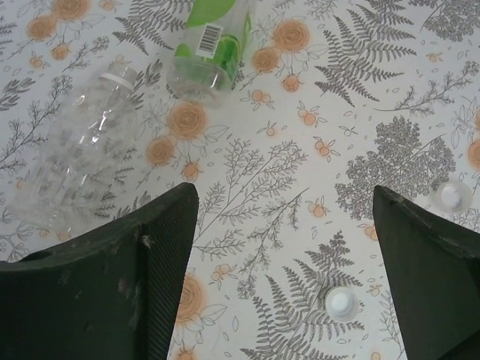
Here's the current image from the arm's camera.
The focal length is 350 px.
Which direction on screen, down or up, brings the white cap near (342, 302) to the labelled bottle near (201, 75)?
up

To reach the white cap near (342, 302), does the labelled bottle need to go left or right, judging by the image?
right

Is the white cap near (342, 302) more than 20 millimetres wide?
yes

